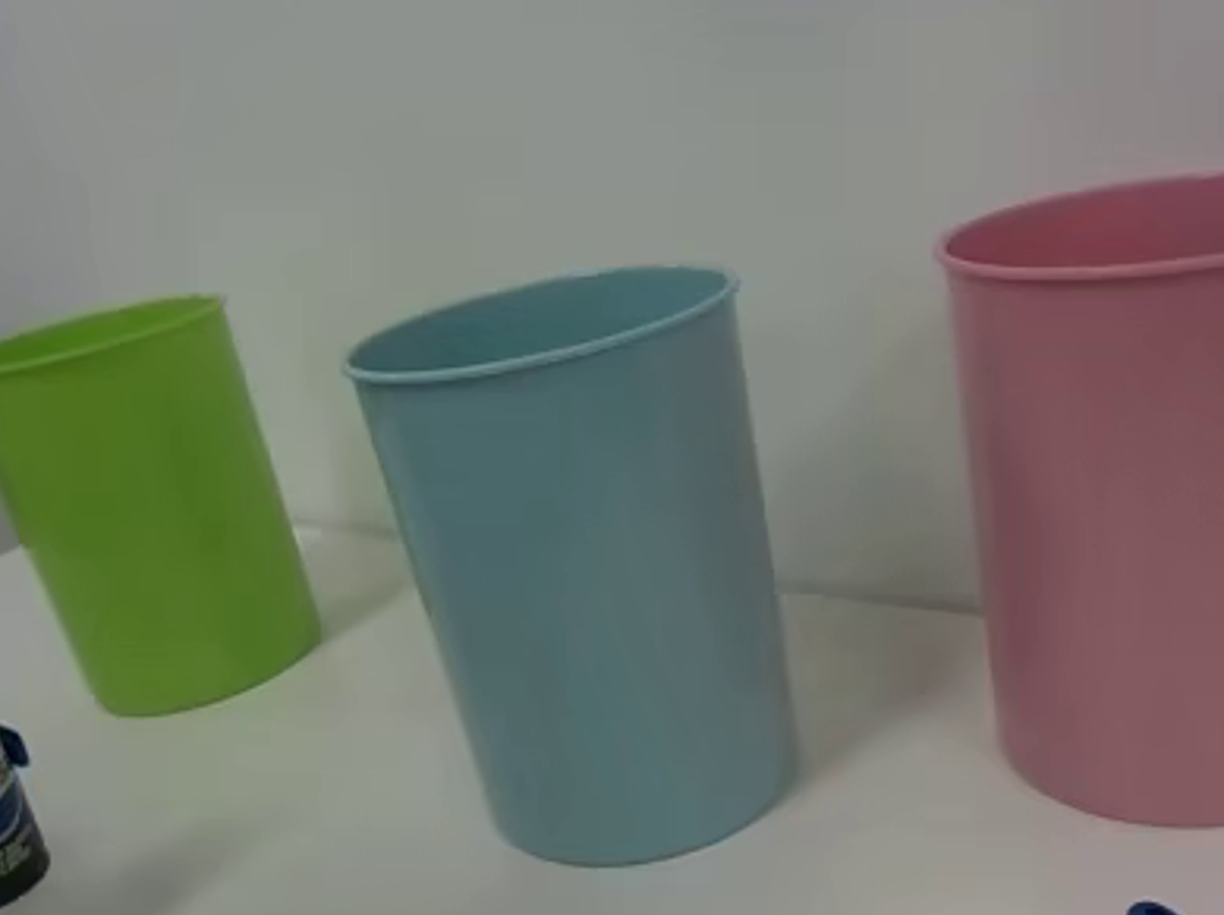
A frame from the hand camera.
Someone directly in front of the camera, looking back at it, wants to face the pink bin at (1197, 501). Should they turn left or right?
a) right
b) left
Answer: b
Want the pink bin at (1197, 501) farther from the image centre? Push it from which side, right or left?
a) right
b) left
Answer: b
